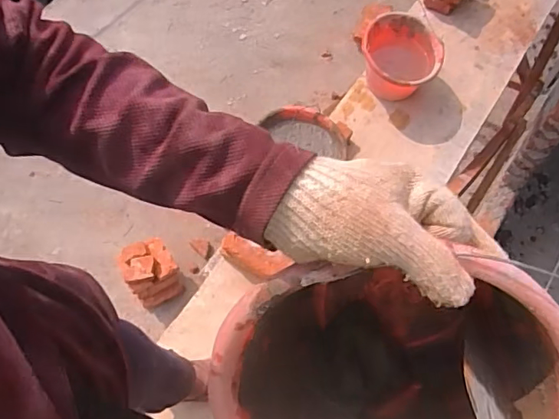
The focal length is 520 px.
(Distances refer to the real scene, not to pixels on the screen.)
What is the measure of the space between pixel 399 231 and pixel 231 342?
0.148 m

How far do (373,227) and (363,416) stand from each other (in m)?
0.253

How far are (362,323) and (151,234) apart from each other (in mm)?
2323

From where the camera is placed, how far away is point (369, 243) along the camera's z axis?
0.283 m

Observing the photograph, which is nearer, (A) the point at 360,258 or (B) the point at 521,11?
(A) the point at 360,258

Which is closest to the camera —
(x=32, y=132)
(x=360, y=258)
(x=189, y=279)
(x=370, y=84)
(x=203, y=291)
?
(x=360, y=258)

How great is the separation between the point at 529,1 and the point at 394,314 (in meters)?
1.645

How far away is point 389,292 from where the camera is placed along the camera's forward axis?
1.610 feet

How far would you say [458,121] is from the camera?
5.112ft

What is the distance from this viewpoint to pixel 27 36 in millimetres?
302

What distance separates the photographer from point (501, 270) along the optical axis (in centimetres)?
30.5

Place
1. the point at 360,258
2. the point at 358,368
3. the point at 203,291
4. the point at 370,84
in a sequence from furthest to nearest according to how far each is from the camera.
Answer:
1. the point at 370,84
2. the point at 203,291
3. the point at 358,368
4. the point at 360,258

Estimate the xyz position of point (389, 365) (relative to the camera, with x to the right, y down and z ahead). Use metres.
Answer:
(0.107, 0.152, 0.499)

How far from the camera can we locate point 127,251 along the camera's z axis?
7.910ft

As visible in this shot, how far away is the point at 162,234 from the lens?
8.838ft

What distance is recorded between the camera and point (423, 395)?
0.481 m

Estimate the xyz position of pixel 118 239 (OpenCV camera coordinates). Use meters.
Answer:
(-0.840, 0.157, 2.737)

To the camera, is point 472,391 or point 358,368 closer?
point 472,391

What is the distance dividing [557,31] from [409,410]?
94.24 inches

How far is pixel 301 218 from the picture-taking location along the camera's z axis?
291 mm

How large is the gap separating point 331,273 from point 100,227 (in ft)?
8.625

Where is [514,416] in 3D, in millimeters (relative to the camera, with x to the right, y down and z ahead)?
(174, 154, 376)

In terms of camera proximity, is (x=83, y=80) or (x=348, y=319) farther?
(x=348, y=319)
